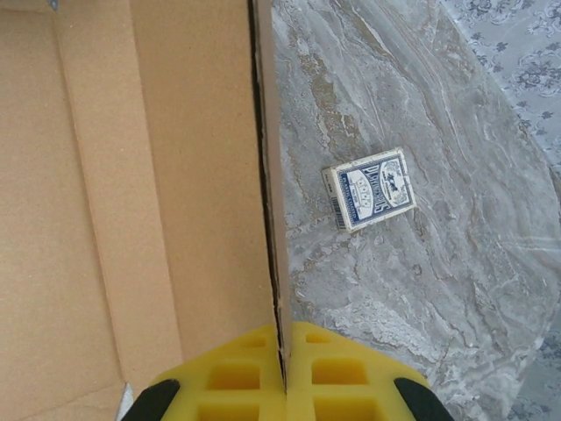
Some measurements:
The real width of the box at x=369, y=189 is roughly 0.065 m.
